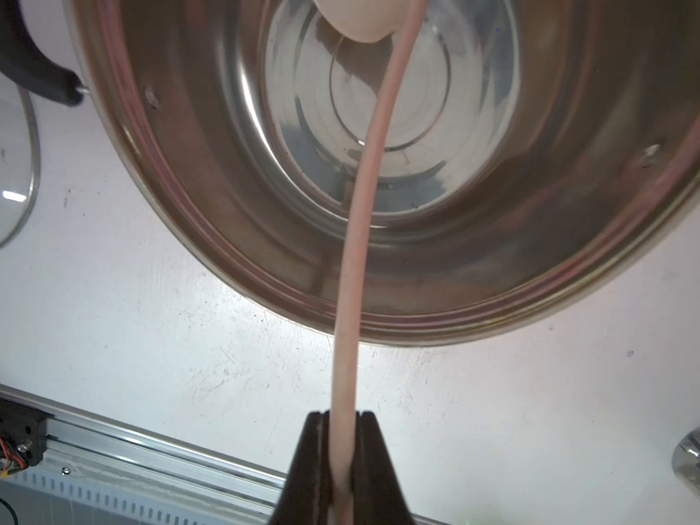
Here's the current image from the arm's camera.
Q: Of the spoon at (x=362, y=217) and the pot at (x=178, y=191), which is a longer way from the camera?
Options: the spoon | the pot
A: the pot
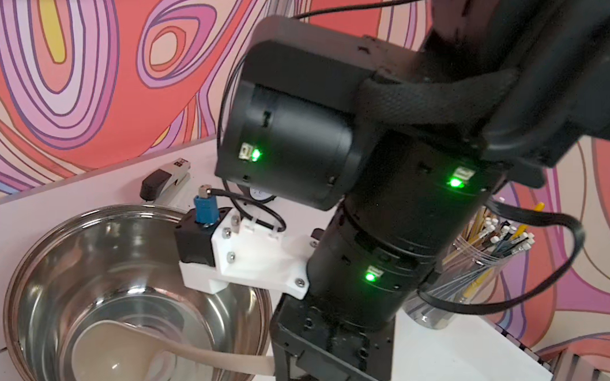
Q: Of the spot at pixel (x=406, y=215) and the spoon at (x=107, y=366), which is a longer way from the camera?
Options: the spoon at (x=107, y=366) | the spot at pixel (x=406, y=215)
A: the spoon at (x=107, y=366)
